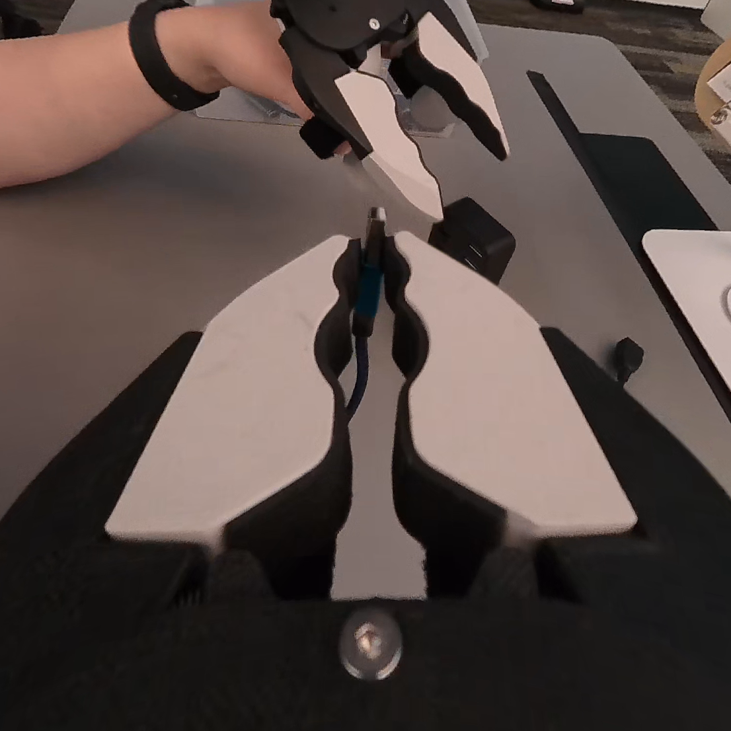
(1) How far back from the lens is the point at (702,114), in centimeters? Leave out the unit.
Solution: 40.0
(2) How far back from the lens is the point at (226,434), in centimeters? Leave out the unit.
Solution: 8.0
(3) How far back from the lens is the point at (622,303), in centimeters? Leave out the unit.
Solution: 44.9
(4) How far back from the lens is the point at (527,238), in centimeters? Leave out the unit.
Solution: 47.7
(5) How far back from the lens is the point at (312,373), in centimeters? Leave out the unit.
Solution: 8.8
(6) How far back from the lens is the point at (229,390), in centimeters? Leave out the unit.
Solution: 8.6
